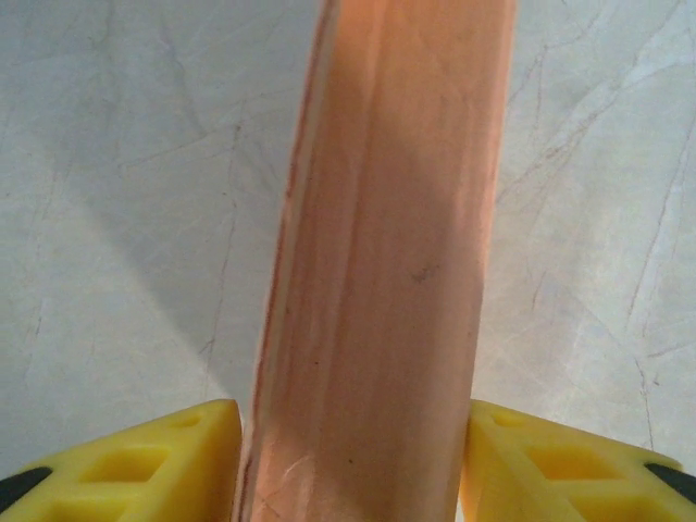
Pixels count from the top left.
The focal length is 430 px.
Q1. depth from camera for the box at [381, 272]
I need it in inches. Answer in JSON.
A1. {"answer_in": 3.1}

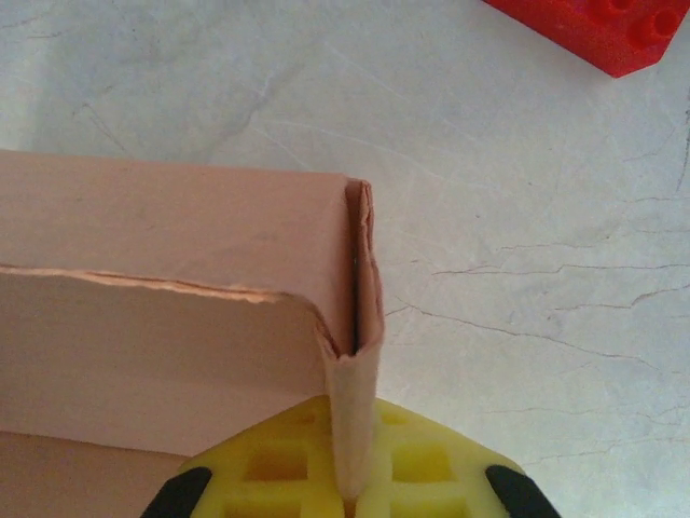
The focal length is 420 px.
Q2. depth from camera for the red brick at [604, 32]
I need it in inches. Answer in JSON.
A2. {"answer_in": 5.3}

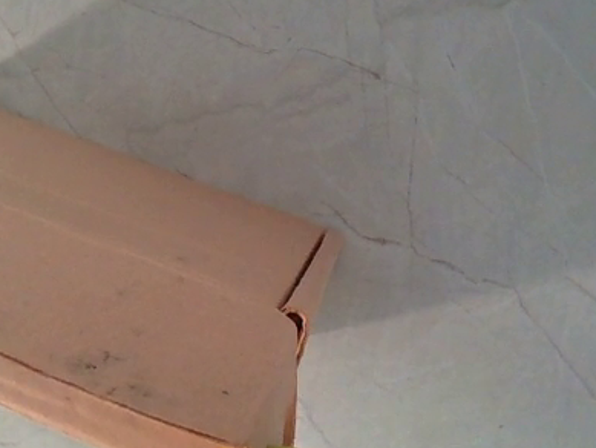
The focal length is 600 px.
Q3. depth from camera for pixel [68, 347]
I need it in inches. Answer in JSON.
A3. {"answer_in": 3.3}

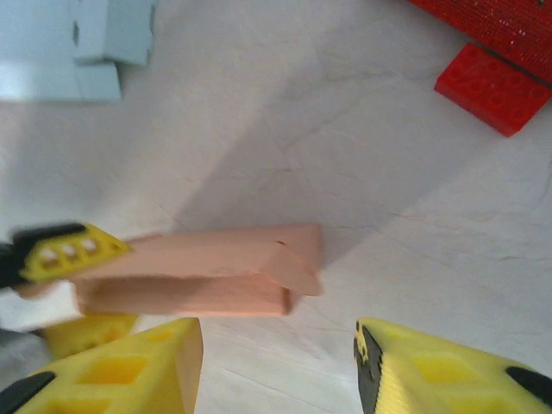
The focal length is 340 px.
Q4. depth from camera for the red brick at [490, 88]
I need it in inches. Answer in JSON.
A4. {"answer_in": 8.8}

